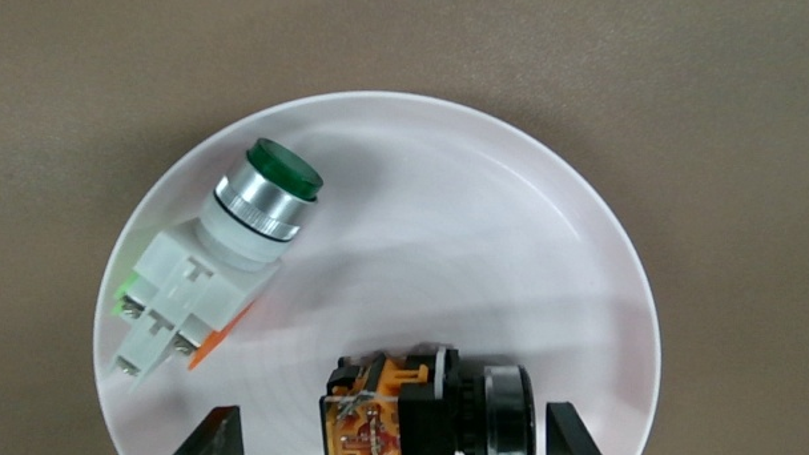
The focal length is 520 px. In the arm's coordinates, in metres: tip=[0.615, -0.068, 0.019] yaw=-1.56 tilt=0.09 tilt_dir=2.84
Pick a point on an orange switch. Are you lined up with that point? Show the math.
Orange switch: pixel (425, 418)
Going straight down, the gripper lands at: (393, 413)
Gap right in the image ≈ 0.010 m
Gap up in the image ≈ 0.001 m
Image right, in the arm's axes = (cos(yaw), sin(yaw)) = (cos(-1.56), sin(-1.56)) = (0.011, -1.000)
Image up, in the arm's axes = (-sin(yaw), cos(yaw)) = (1.000, 0.011)
Move = gap right × image right + gap up × image up = 0.010 × (0.011, -1.000) + 0.001 × (1.000, 0.011) = (0.001, -0.010) m
Target = tip + move = (0.615, -0.068) + (0.001, -0.010) = (0.616, -0.078) m
Distance to move = √(0.001² + (-0.010)²) = 0.010 m
Lined up (within 0.02 m)? 0.010 < 0.02, so yes
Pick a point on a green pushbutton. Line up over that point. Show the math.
Green pushbutton: pixel (213, 278)
Going straight down, the gripper lands at: (393, 413)
Gap right in the image ≈ -0.048 m
Gap up in the image ≈ 0.049 m
Image right, in the arm's axes = (cos(yaw), sin(yaw)) = (cos(-1.56), sin(-1.56)) = (0.011, -1.000)
Image up, in the arm's axes = (-sin(yaw), cos(yaw)) = (1.000, 0.011)
Move = gap right × image right + gap up × image up = -0.048 × (0.011, -1.000) + 0.049 × (1.000, 0.011) = (0.048, 0.049) m
Target = tip + move = (0.615, -0.068) + (0.048, 0.049) = (0.663, -0.019) m
Distance to move = √(0.048² + 0.049²) = 0.069 m
Lined up to begin with (within 0.02 m)? 0.069 ≥ 0.02, so no
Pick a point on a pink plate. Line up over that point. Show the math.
Pink plate: pixel (558, 238)
Going straight down, the gripper lands at: (393, 413)
Gap right in the image ≈ 0.055 m
Gap up in the image ≈ 0.052 m
Image right, in the arm's axes = (cos(yaw), sin(yaw)) = (cos(-1.56), sin(-1.56)) = (0.011, -1.000)
Image up, in the arm's axes = (-sin(yaw), cos(yaw)) = (1.000, 0.011)
Move = gap right × image right + gap up × image up = 0.055 × (0.011, -1.000) + 0.052 × (1.000, 0.011) = (0.053, -0.054) m
Target = tip + move = (0.615, -0.068) + (0.053, -0.054) = (0.668, -0.122) m
Distance to move = √(0.053² + (-0.054)²) = 0.076 m
Lined up to begin with (within 0.02 m)? 0.076 ≥ 0.02, so no
